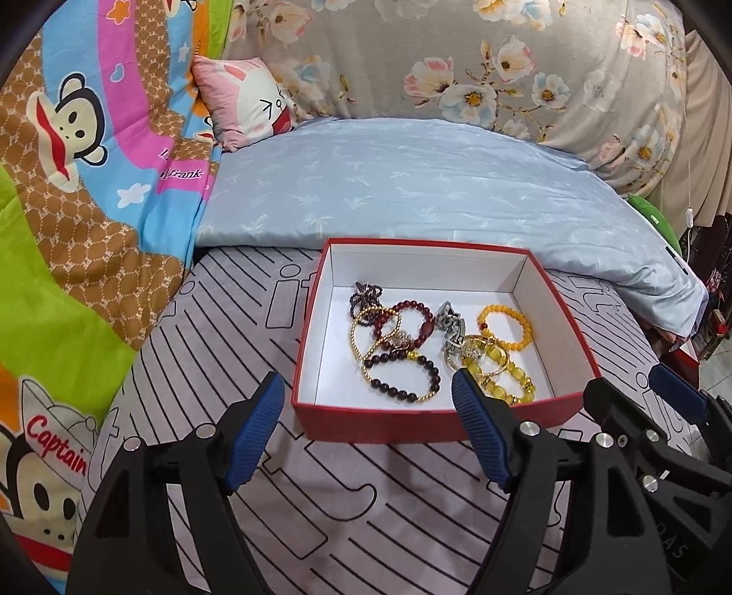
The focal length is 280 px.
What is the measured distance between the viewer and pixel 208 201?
41.8cm

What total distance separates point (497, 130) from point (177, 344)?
1192 millimetres

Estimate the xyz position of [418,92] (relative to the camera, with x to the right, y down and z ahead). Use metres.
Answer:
(0.191, -0.741, 0.815)

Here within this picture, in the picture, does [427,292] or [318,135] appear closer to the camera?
[427,292]

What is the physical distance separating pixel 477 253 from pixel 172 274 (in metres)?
0.39

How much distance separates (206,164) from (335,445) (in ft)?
1.79

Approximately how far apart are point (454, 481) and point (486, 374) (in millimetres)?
100

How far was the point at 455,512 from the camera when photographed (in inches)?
5.91

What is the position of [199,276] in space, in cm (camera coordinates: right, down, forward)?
(-22.1, -2.8, 32.9)

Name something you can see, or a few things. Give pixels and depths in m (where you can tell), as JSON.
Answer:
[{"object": "red box", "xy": [389, 421], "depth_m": 0.156}, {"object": "floral cover", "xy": [458, 58]}, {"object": "cartoon monkey blanket", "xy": [81, 183]}, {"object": "small pink pillow", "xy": [248, 103], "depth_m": 0.636}, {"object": "light blue quilt", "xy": [412, 183], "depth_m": 0.475}]

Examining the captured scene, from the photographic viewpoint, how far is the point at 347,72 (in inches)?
30.19

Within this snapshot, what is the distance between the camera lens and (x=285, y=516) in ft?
0.48

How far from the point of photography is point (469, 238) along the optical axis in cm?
34.2

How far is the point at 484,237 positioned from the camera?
1.134 ft

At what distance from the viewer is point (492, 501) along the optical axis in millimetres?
153

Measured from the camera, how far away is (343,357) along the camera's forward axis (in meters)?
0.25

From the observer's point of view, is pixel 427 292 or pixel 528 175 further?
pixel 528 175

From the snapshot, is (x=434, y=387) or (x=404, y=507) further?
(x=434, y=387)
